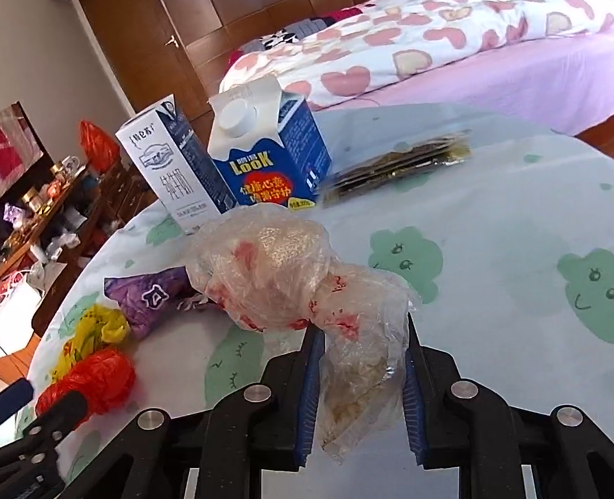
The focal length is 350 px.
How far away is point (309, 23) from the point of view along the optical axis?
1.652 meters

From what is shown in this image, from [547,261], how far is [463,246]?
51 millimetres

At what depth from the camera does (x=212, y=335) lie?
0.763 ft

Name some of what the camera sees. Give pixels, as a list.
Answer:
- clear bag (302, 286)

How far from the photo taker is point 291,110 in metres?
0.273

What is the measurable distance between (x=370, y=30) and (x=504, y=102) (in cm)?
47.5

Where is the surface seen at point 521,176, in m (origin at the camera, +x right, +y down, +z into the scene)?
(0.141, -0.048, 0.201)

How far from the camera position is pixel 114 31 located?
2.897 metres

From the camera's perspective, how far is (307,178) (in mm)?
285

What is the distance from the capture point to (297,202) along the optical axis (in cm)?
29.7

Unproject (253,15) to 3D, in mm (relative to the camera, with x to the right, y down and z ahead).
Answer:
(-561, -2099, 2696)

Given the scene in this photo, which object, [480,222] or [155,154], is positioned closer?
[480,222]

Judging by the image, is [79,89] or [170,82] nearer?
[79,89]

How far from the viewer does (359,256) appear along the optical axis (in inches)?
8.87

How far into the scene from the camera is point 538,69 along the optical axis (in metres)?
0.742

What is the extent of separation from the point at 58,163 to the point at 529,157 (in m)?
1.854

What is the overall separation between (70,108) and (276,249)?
322.5 centimetres
